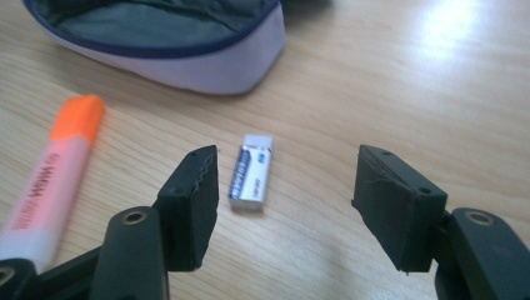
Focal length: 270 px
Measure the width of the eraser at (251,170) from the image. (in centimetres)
1.8 centimetres
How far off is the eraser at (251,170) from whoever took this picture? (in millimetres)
145 millimetres
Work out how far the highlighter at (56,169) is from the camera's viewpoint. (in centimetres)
15.0 centimetres
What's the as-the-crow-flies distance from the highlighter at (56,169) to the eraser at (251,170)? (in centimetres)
10.9 centimetres
